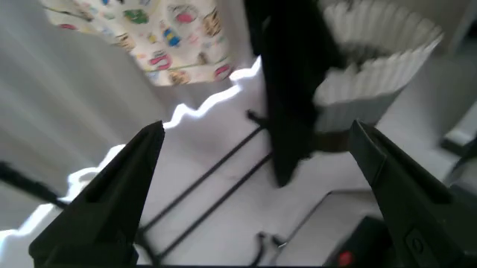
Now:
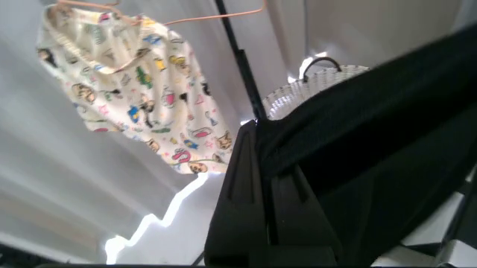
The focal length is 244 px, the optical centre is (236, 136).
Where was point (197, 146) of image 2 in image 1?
[178, 41]
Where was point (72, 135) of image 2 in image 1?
[40, 43]
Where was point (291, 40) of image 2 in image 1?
out of view
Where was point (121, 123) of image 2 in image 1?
[87, 4]
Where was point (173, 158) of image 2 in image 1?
[150, 62]
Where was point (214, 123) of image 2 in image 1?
[199, 5]
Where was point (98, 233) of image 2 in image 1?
[65, 168]
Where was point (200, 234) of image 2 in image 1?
[175, 180]
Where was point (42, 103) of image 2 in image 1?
out of view
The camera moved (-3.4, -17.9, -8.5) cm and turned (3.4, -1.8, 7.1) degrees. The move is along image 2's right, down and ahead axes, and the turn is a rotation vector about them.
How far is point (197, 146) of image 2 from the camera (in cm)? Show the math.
Same point in image 1: (178, 41)
Lens distortion: small
With the camera's turn undone = (178, 41) rotated by (-3.4, 1.8, -7.1) degrees = (177, 65)
Disparity in y = 65 - 146 = -81 px
Pixels from centre = 65 - 136 = -71 px
Depth = (focal length * move down - pixels from centre * move ahead) / disparity = (244 * (-17.9) - (-71) * (-8.5)) / (-81) = (-4367.6 - 603.5) / (-81) = -4971.1 / (-81) = 61.4 cm
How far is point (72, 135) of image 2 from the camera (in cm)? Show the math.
Same point in image 1: (40, 43)
Lens distortion: small
With the camera's turn undone = (40, 43) rotated by (-3.4, 1.8, -7.1) degrees = (47, 84)
Disparity in y = 84 - 135 = -51 px
Pixels from centre = 84 - 136 = -52 px
Depth = (focal length * move down - pixels from centre * move ahead) / disparity = (244 * (-17.9) - (-52) * (-8.5)) / (-51) = (-4367.6 - 442) / (-51) = -4809.6 / (-51) = 94.3 cm
